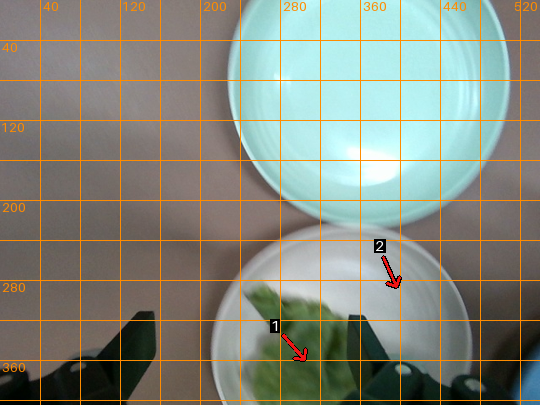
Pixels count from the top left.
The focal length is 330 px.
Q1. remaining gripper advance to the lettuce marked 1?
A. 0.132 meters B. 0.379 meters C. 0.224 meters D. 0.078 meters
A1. D. 0.078 meters

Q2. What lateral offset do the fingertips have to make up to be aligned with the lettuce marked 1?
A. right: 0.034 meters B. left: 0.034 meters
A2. A. right: 0.034 meters

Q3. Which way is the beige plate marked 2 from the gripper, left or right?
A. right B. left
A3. A. right

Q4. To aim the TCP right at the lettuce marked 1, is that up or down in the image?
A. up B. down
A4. B. down

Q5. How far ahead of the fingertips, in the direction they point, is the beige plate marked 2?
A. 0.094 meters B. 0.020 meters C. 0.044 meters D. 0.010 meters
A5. A. 0.094 meters

